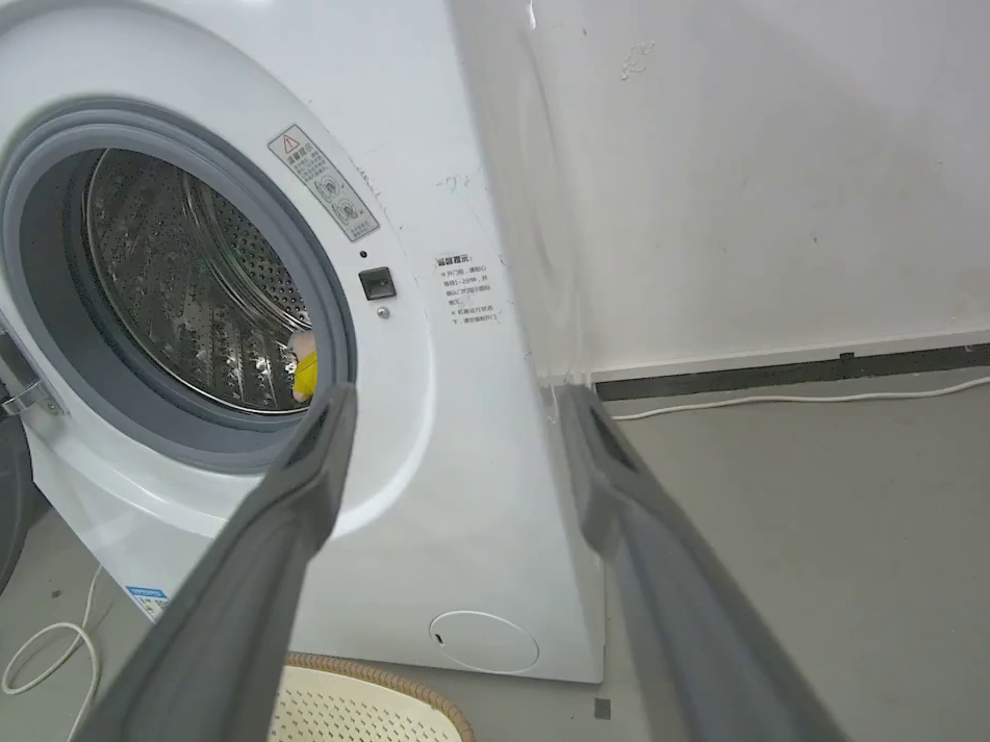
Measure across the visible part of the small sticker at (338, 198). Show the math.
True span ≈ 8.1 cm
Opposite edges: (281, 134), (369, 233)
Span in the image = √((369 − 281)² + (233 − 134)²) = 132 px
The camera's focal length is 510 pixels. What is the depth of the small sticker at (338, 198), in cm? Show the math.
Depth = focal length × true span ÷ span in the image = 510 × 8.1 ÷ 132 = 31.3 cm
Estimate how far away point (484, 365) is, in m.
0.348
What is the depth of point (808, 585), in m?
0.571
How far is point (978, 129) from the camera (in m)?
0.619
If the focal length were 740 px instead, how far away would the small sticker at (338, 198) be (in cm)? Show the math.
Depth = focal length × true span ÷ span in the image = 740 × 8.1 ÷ 132 = 45.4 cm
